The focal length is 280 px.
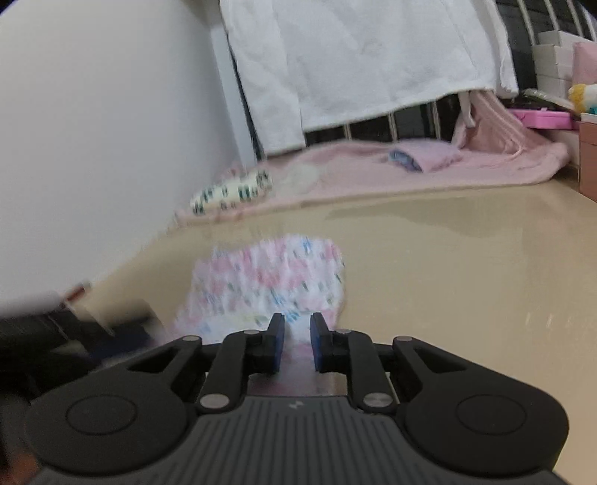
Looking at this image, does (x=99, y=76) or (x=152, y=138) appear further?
(x=152, y=138)

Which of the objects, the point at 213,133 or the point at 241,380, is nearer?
the point at 241,380

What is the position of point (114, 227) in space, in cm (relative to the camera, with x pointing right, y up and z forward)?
(-35.7, 5.3, 46.3)

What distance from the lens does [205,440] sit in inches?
1.73

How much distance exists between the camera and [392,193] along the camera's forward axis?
1.485 feet

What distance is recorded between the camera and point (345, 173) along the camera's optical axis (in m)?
0.563

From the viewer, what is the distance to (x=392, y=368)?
0.267 ft

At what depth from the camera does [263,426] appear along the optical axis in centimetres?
4.9

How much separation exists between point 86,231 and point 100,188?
9.0cm

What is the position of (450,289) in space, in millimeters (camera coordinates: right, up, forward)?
(126, -29, 204)

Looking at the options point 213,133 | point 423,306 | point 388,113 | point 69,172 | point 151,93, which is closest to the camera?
point 423,306

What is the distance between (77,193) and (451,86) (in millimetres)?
822

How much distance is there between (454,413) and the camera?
47 mm

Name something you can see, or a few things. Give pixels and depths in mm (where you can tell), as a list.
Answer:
- beige table [466,269]: 220 mm
- white sheet [355,56]: 578 mm
- pink blanket [373,168]: 570 mm
- small pink-and-white patterned garment [269,284]
- green-patterned white roll [231,192]: 533 mm

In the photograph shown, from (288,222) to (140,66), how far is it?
1.810ft

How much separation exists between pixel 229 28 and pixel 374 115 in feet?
1.597

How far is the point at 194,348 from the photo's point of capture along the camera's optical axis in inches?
3.16

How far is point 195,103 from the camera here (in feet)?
2.324
